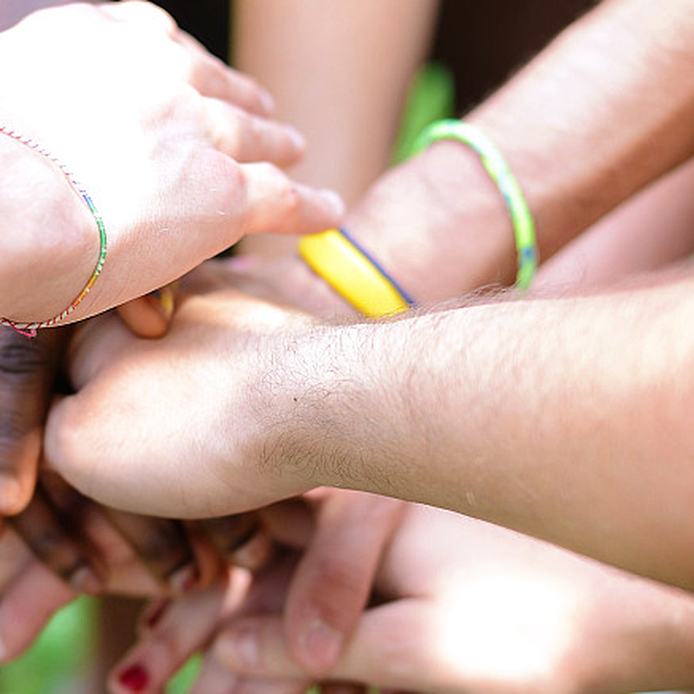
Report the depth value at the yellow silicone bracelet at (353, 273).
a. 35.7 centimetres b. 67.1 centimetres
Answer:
b
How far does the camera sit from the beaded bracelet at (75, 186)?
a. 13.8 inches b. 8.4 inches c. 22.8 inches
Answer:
c
